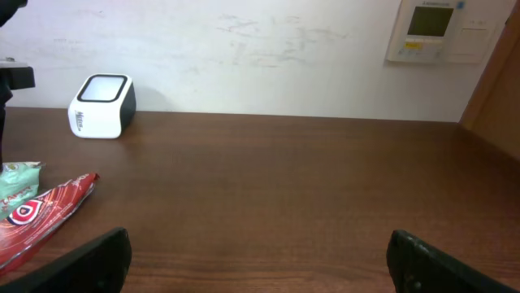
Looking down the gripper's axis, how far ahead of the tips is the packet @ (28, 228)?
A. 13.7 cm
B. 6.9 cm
A
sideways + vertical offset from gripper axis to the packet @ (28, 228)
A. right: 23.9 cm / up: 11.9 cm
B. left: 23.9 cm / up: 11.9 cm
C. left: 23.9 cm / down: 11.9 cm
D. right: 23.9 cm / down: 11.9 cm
C
